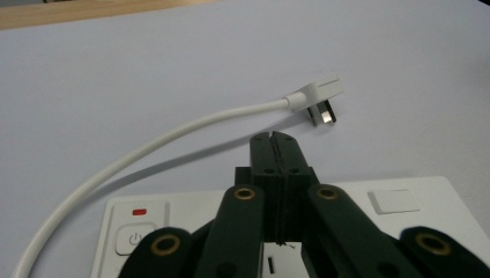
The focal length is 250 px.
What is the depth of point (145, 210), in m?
0.13
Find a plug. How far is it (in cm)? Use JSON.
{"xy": [310, 97], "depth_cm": 19.6}
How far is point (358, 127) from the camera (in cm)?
22.1
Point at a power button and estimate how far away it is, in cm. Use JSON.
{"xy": [132, 233], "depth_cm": 12.1}
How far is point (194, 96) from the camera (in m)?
0.22
